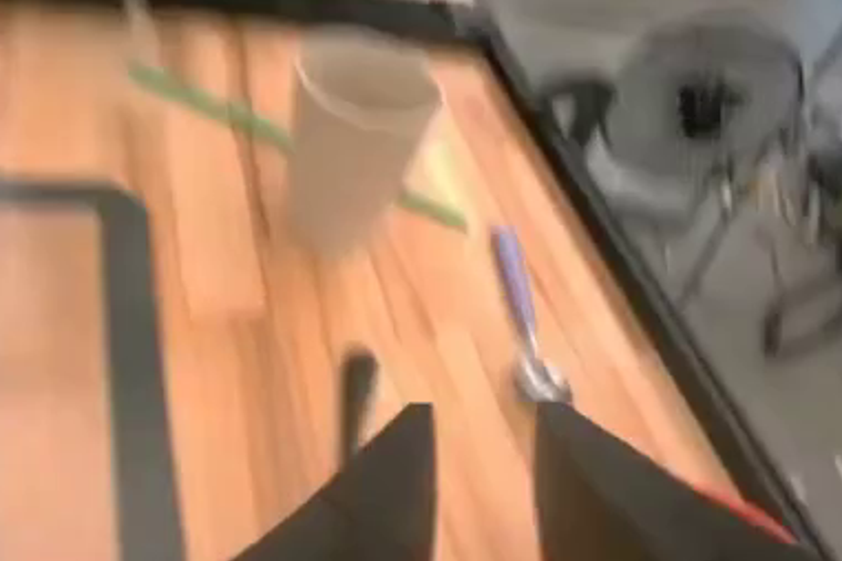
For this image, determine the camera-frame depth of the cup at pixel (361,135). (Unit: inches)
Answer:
Around 14.5 inches.
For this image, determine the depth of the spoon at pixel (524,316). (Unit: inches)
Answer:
Around 17.8 inches.
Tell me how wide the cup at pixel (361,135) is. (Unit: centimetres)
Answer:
Around 6.9 centimetres.
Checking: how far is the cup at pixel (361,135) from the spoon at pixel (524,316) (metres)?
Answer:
Around 0.159 metres.
